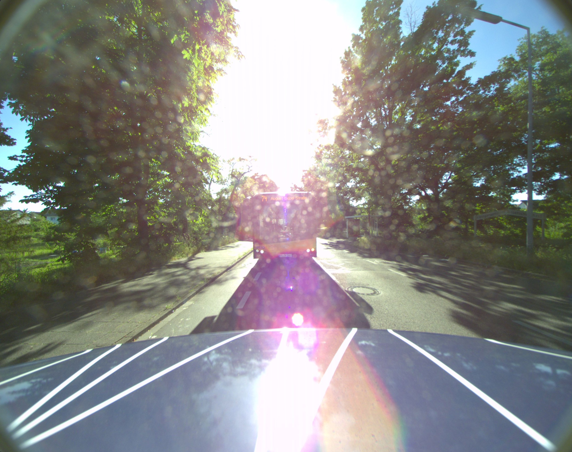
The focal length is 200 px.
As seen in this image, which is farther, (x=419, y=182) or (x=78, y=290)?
(x=419, y=182)

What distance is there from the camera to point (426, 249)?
1037 cm

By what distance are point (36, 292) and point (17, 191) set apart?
2334 millimetres

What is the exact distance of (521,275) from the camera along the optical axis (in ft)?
19.6

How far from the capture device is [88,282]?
5217 mm

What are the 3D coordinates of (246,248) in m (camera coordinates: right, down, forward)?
(-3.02, 1.47, 14.78)

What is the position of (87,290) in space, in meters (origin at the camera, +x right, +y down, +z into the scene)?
(-5.08, 1.57, 5.11)

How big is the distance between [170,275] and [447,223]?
24156mm

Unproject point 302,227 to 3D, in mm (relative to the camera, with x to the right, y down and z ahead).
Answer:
(713, -25, 9100)

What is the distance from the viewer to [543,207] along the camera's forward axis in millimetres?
15889

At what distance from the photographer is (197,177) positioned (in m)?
8.21

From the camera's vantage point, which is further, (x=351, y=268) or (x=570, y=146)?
(x=570, y=146)

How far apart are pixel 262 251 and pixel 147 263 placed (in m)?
4.36

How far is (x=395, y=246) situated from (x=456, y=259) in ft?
11.5

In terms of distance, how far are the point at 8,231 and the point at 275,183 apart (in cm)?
3968

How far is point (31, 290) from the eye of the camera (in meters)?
4.50

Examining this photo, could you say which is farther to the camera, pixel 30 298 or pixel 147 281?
pixel 147 281

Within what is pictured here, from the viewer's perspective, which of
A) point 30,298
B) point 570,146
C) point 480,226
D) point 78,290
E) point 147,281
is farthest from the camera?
point 480,226

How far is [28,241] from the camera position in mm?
8308

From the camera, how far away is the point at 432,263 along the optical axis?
27.9 feet

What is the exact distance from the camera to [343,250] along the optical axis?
1357 centimetres

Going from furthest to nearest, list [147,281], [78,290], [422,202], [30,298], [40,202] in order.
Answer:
[422,202] > [40,202] > [147,281] > [78,290] > [30,298]

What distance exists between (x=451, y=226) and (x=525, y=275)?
18.5 m
